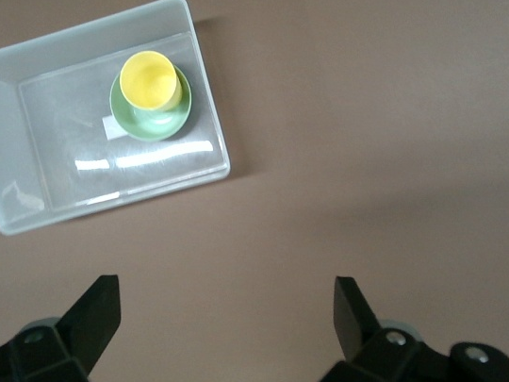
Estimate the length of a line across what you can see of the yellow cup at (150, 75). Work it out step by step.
Actual size ~ 8.3 cm
Edges: (150, 51), (150, 109)
Apparent size = 109 - 51 = 58 px
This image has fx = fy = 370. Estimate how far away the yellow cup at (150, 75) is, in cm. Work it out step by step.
Depth = focal length * actual size / apparent size = 370 * 8.3 / 58 = 52.9 cm
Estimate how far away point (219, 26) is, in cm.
56.1
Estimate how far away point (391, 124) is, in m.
0.551
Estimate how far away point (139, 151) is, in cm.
57.0
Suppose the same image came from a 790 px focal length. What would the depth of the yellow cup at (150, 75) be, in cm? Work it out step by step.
Depth = focal length * actual size / apparent size = 790 * 8.3 / 58 = 113.1 cm
